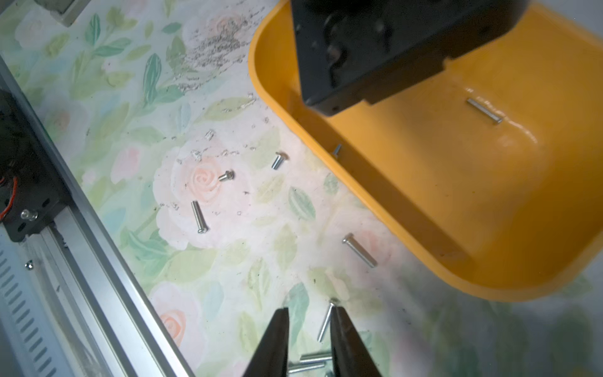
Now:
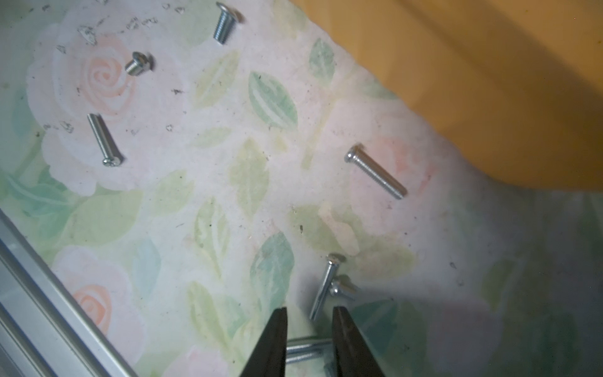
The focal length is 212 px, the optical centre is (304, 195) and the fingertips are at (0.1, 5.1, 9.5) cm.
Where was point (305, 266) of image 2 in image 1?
[315, 305]
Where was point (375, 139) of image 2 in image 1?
[359, 231]
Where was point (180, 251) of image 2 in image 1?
[237, 290]
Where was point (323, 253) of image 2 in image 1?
[327, 298]
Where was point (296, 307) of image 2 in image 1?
[309, 332]
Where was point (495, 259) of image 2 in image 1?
[428, 308]
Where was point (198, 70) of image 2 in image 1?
[259, 182]
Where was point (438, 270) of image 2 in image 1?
[396, 313]
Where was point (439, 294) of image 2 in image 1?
[397, 328]
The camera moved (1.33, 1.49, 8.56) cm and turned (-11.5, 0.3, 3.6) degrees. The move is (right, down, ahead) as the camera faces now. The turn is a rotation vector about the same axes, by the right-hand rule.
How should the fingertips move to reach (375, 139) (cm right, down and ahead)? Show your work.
Match in image 1: (359, 231)
Lens distortion: small, but non-square pixels can throw off triangulation
Estimated depth ≈ 10.9 cm
Right of the camera ≈ 3.7 cm
Down from the camera ≈ -2.7 cm
Offset = (right, down, depth) - fingertips = (3.7, -2.7, 10.9) - (0.1, 5.1, 9.5) = (3.6, -7.8, 1.4) cm
Between the fingers? no
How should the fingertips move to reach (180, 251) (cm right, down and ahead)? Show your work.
Match in image 1: (237, 290)
Lens distortion: small
With the camera's turn undone = (237, 290) rotated by (11.5, -0.3, -3.6) degrees = (245, 246)
Parallax in x = 245 - 180 = 65 px
Pixels from centre = 245 - 304 = -59 px
Depth = (focal length · move right - pixels from centre · move ahead) / parallax = (212 · 1.33 - (-59) · 8.56) / 65 = (281.96 - (-505.04)) / 65 = 787 / 65 = 12.1 cm
Right of the camera ≈ -7.1 cm
Down from the camera ≈ 3.0 cm
Offset = (right, down, depth) - fingertips = (-7.1, 3.0, 12.1) - (0.1, 5.1, 9.5) = (-7.2, -2.1, 2.6) cm
Between the fingers? no
